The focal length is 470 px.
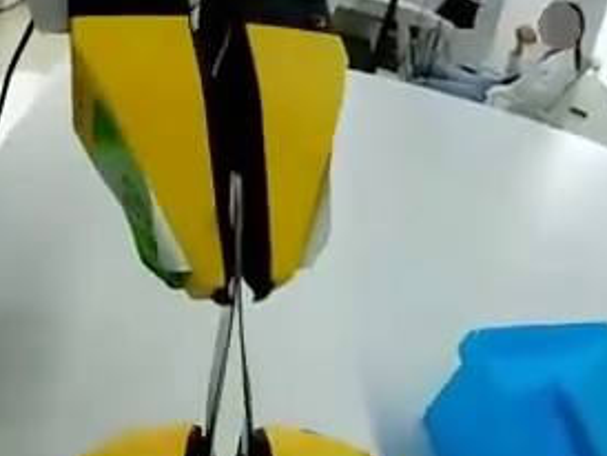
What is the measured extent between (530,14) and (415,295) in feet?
14.078

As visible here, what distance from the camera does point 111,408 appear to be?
0.165 meters

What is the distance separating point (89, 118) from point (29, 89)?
2.391 metres

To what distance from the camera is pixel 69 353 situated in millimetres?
179

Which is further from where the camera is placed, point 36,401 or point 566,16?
point 566,16

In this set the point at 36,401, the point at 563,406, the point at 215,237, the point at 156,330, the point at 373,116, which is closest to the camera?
the point at 215,237

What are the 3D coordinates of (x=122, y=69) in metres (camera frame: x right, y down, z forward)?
(-0.027, -0.025, 0.066)

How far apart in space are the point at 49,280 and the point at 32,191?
82 mm

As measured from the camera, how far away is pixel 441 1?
6.610 feet

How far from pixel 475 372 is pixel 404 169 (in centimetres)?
28.0

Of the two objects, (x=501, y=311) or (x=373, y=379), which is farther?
(x=501, y=311)

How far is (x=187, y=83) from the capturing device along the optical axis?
7.0 cm

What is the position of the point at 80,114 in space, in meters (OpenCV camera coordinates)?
(-0.038, -0.020, 0.073)

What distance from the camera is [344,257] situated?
0.954 ft

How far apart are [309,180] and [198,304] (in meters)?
0.166

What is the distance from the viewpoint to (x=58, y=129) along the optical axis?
12.80 inches

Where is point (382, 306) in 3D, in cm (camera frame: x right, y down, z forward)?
(4.6, 4.5, 26.4)

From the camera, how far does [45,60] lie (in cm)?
230.4

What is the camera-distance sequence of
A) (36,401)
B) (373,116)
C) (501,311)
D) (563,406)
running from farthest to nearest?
1. (373,116)
2. (501,311)
3. (563,406)
4. (36,401)

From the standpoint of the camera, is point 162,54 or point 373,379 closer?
point 162,54

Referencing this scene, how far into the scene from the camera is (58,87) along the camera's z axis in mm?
390

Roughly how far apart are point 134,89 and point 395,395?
0.633 ft

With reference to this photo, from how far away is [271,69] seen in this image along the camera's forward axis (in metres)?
0.079
